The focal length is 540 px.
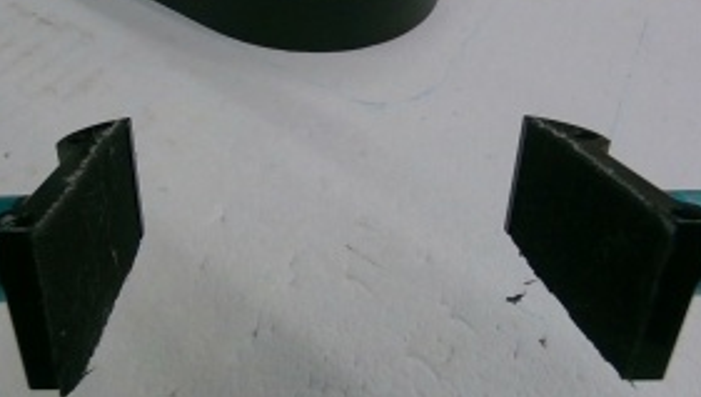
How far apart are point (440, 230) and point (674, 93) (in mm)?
147

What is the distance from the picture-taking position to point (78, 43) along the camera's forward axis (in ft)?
0.72

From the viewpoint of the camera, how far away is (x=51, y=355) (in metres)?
0.07

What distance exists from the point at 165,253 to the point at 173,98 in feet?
0.24

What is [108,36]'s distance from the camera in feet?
0.74

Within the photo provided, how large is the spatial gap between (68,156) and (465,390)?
0.405ft

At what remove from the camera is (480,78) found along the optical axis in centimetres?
24.8

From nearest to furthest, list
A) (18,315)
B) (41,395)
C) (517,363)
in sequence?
(18,315), (41,395), (517,363)

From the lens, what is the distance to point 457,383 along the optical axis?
160mm

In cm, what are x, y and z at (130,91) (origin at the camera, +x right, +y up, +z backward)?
(-8.8, 4.3, -20.8)

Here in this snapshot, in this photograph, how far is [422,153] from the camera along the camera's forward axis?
0.21m

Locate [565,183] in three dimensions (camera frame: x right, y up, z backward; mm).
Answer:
(36, 3, -99)

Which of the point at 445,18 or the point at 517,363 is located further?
the point at 445,18

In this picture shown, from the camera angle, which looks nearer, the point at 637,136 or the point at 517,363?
the point at 517,363

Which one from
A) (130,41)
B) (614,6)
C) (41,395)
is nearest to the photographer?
(41,395)

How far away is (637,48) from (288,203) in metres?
0.20

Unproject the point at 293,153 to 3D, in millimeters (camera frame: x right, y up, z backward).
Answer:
(-22, 17, -202)

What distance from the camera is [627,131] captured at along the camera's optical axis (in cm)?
24.1

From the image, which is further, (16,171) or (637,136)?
(637,136)

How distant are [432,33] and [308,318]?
16.0 cm

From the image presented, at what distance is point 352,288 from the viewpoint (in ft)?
0.56

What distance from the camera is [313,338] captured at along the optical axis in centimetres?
16.0

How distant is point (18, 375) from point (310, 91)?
0.15 metres
